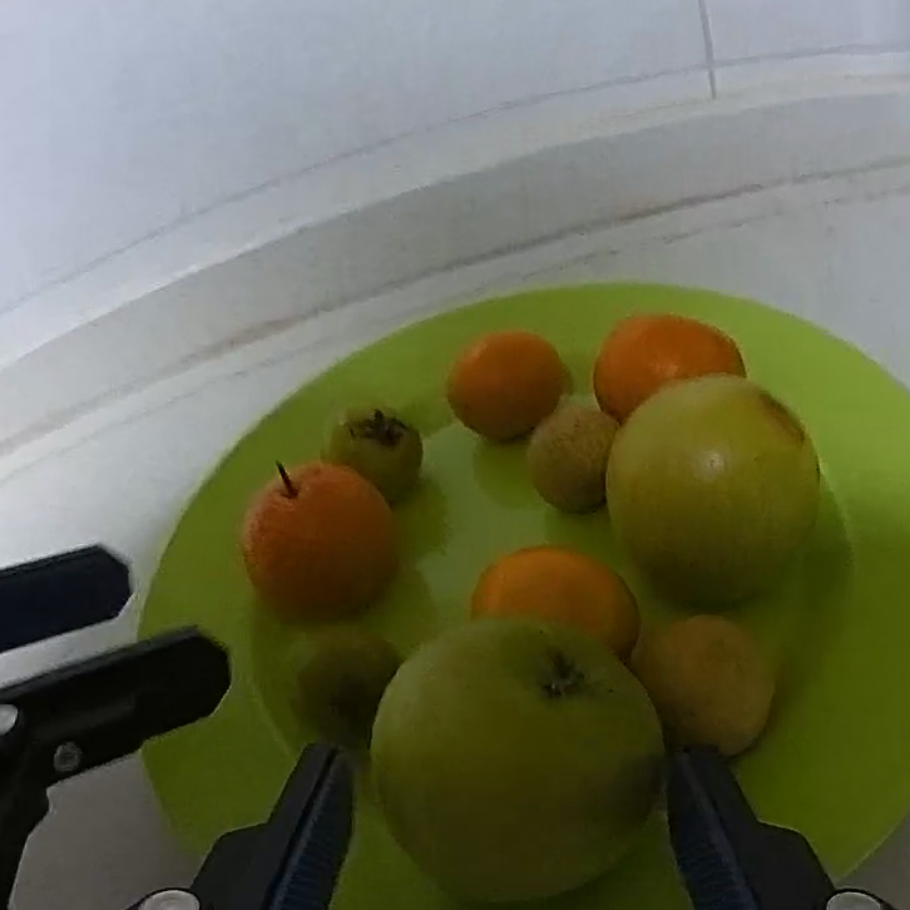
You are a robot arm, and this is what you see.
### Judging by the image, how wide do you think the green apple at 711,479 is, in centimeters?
4.6 cm.

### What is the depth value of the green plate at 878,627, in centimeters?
15.2 cm.

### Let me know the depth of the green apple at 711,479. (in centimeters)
15.2 cm.

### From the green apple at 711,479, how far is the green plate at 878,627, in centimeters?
4.9 cm.

